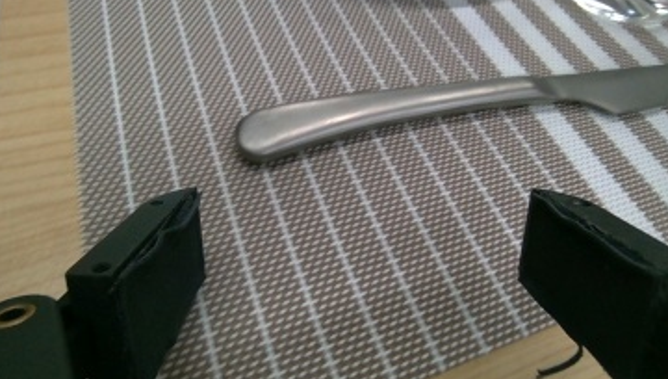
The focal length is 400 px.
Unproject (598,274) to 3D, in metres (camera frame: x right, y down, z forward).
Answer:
(0.046, 0.015, 0.071)

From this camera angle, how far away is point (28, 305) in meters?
0.06

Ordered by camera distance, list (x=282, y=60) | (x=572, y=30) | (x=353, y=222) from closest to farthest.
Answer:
(x=353, y=222), (x=282, y=60), (x=572, y=30)

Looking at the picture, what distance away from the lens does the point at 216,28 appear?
0.15m

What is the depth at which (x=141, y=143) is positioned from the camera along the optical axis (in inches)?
4.79

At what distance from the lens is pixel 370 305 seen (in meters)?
0.11

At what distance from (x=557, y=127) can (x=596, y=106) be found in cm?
2.1

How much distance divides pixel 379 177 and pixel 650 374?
0.08 metres

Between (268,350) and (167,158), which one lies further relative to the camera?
(167,158)

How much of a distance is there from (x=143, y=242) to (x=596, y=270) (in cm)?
7.9

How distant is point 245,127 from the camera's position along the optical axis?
0.406 ft

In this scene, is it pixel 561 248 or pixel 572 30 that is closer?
pixel 561 248

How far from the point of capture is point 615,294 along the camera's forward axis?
68 millimetres

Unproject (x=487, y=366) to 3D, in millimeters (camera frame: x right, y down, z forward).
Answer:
(39, 45, 102)

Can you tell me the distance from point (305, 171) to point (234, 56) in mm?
55

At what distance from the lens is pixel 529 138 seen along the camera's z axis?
143 millimetres

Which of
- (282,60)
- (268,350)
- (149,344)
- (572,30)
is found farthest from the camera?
(572,30)

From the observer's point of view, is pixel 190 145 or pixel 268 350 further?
pixel 190 145

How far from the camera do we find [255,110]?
129 millimetres

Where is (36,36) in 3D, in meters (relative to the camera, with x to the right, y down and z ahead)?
(-0.105, -0.054, 0.139)

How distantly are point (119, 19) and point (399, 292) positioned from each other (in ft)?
0.46

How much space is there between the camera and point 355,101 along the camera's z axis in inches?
5.30
